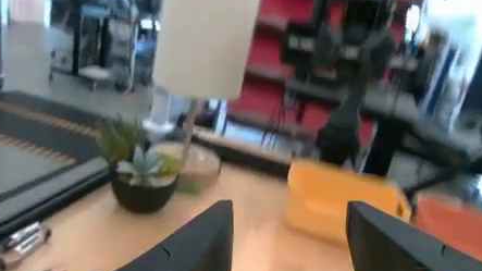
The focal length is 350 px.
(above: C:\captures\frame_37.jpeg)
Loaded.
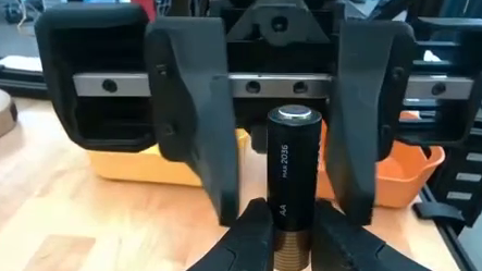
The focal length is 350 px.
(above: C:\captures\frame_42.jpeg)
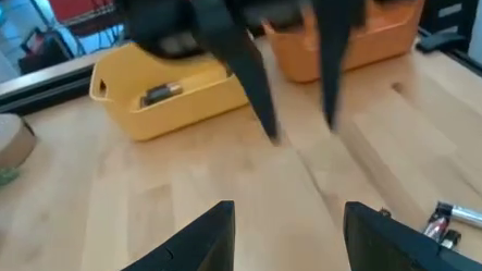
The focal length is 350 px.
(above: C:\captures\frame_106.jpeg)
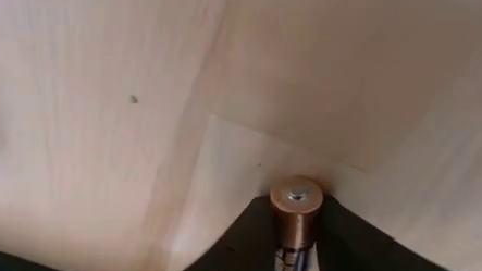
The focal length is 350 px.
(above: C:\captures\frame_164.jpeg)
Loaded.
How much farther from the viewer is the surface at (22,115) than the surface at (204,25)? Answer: 0.03 m.
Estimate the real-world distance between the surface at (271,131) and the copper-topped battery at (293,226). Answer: 0.03 m.
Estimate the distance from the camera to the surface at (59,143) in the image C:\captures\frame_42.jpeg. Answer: 0.50 m.
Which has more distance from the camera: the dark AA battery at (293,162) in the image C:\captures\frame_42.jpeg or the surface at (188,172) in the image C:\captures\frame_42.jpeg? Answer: The surface at (188,172) in the image C:\captures\frame_42.jpeg.
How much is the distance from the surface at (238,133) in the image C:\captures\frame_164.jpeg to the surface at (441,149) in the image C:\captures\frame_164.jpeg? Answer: 0.05 m.
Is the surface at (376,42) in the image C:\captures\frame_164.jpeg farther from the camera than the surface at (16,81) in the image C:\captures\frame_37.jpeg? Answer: No.
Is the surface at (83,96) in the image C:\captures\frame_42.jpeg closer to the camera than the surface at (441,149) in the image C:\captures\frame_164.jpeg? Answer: No.
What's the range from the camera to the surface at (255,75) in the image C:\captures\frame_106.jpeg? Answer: 0.22 m.
